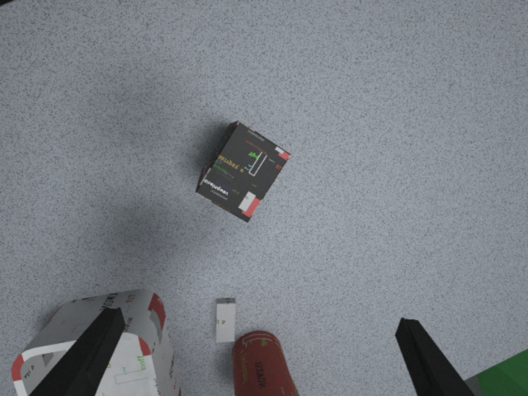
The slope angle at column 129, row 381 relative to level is 0°.
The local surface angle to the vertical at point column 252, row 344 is 0°.
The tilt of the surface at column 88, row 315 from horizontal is 90°.
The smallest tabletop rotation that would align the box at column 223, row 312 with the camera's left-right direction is 87°.
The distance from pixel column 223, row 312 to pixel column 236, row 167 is 9.0 in.
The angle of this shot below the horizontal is 75°.
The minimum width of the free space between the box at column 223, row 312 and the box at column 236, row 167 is 5.4 in.
